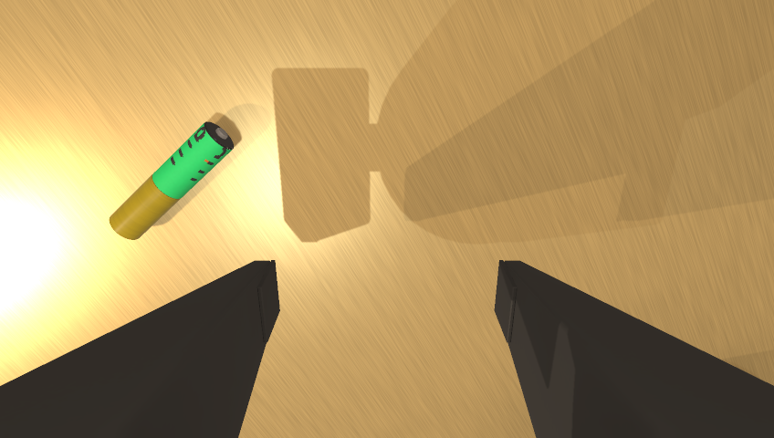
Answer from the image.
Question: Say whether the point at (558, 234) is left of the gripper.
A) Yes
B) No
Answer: B) No

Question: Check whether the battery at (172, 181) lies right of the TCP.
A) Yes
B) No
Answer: B) No

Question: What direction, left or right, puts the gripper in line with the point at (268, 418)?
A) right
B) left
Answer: B) left

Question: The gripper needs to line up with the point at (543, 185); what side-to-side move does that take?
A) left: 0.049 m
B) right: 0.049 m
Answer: B) right: 0.049 m

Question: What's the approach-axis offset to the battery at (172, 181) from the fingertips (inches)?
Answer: 0.7 in

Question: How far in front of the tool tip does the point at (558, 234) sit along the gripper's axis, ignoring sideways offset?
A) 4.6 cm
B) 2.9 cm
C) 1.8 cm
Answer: B) 2.9 cm

